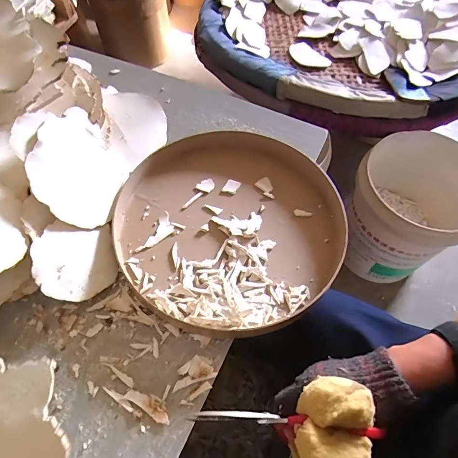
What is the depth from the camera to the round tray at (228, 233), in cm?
48.8
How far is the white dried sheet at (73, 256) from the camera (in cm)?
44.0
